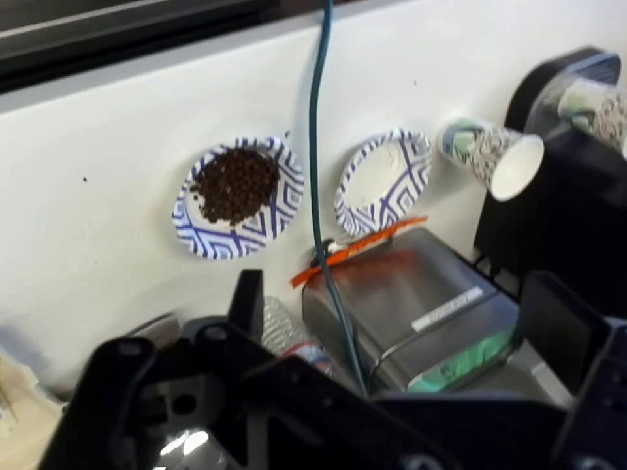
Seen from the camera, the point at column 27, row 401 lies at a depth of 53 cm.
The camera is separated from the point at column 536, row 176 by 74 cm.
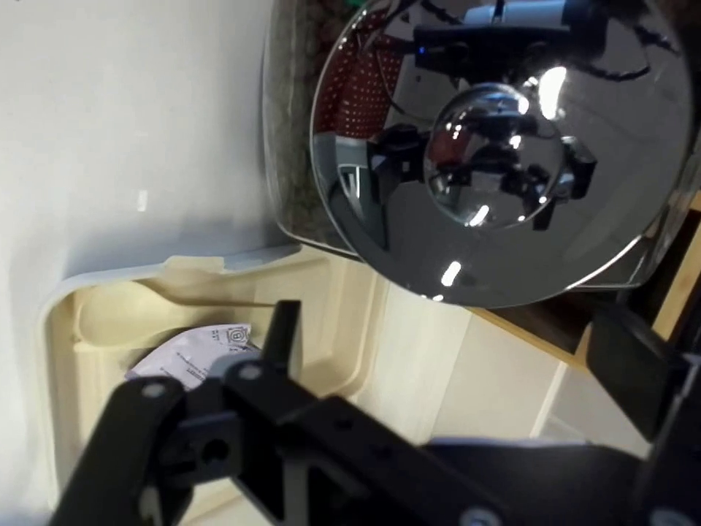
Seen from the camera, the point at column 250, row 81 lies at a depth of 29 cm.
The camera is separated from the point at column 396, row 90 by 20 cm.
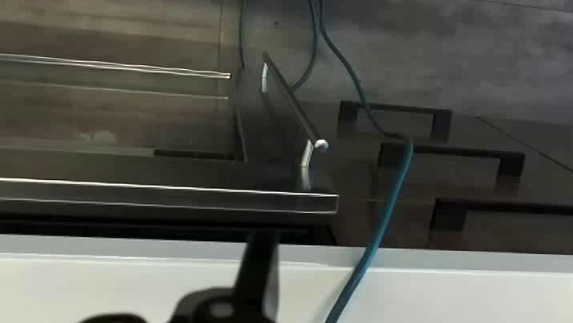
Seen from the camera, the point at column 256, row 314 lies at a depth of 11 cm.
The camera is separated from the point at column 64, row 194 by 48 cm.
